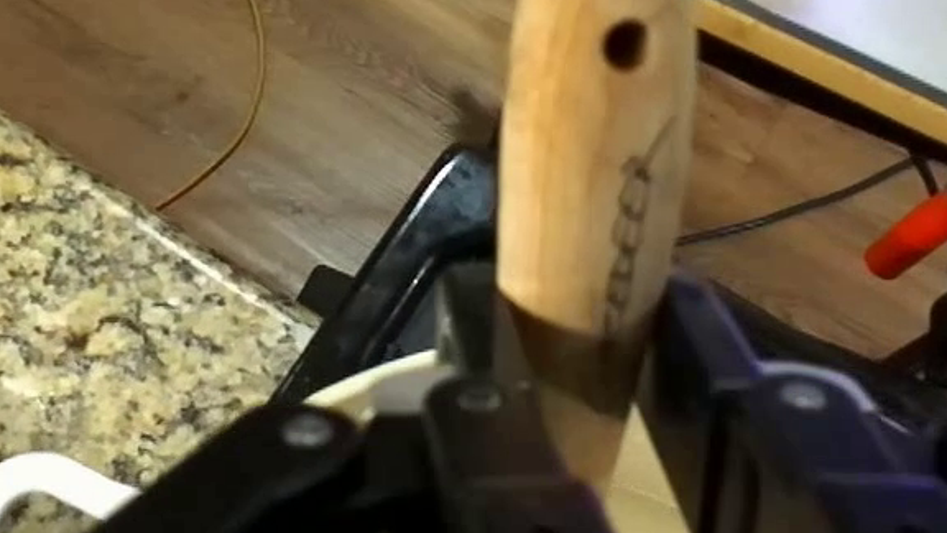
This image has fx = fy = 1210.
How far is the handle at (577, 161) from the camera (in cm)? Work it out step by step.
Actual size: about 2.3 cm
Edge pixels: (498, 155), (687, 171)
Apparent size = sqrt((687 - 498)^2 + (171 - 155)^2) = 190 px
Depth = focal length * actual size / apparent size = 1210 * 2.3 / 190 = 14.6 cm
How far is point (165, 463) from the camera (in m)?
0.41
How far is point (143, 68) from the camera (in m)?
1.44
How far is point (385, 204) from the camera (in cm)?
140.7
